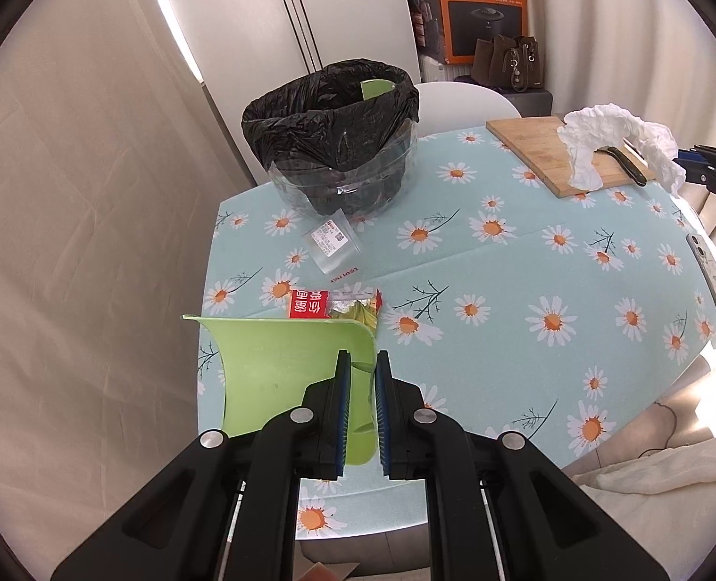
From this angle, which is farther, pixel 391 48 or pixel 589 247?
pixel 391 48

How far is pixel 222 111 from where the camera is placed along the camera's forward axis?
1102 millimetres

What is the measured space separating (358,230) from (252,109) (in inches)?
9.87

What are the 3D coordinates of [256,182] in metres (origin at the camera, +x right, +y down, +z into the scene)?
(-0.578, -0.611, 1.501)

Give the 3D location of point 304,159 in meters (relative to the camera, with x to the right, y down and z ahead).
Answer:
(-0.060, -0.147, 0.298)

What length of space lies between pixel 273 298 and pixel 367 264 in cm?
13.5

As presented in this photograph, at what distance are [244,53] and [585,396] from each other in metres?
1.538

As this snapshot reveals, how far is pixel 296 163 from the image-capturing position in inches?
12.38

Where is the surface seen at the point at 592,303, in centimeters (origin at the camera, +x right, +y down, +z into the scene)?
(29.5, 1.7, 27.8)

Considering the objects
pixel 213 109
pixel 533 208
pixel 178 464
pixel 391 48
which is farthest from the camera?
pixel 213 109

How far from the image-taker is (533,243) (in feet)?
1.123

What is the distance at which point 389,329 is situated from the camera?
325 millimetres

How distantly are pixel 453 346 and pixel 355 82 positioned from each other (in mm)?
444

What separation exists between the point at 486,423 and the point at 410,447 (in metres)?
0.228

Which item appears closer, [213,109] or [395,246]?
[395,246]

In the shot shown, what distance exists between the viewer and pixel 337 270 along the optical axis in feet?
1.265

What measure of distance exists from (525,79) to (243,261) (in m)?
1.181

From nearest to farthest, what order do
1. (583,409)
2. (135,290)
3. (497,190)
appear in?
(583,409) → (497,190) → (135,290)

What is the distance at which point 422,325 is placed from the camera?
320 mm

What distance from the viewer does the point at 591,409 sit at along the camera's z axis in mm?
217

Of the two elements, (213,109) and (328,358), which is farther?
(213,109)

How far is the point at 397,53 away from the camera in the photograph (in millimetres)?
1031

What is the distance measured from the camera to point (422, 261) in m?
0.365
